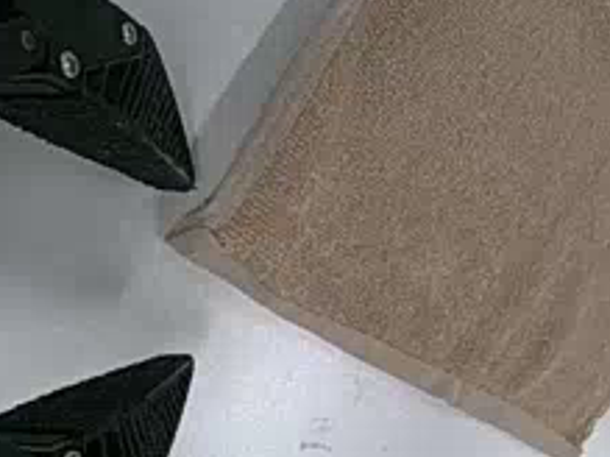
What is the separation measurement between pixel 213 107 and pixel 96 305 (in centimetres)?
7.7

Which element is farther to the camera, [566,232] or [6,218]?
[566,232]

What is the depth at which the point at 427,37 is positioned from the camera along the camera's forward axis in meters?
0.224

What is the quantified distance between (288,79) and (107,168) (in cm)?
6.5

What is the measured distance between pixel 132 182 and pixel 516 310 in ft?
0.640

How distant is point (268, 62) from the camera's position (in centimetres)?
21.5

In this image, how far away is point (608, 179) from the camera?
29.9 cm

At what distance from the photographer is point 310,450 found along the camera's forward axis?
279mm

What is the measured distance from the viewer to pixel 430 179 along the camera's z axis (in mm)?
247

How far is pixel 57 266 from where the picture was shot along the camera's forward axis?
20.7 cm

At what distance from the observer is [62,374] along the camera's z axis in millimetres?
219

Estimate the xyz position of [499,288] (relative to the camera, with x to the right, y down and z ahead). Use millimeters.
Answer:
(97, 30, 288)

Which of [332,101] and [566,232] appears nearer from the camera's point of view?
[332,101]

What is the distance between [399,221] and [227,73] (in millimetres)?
88

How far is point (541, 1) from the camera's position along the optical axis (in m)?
0.242

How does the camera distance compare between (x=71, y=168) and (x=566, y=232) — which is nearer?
(x=71, y=168)

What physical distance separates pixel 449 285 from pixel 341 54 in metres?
0.119

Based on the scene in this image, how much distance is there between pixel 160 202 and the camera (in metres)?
0.214

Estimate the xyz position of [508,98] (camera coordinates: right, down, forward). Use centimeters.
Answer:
(8.7, -5.5, 25.0)

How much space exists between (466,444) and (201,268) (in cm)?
19.8

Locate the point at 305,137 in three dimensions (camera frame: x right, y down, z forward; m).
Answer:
(0.001, -0.031, 0.215)
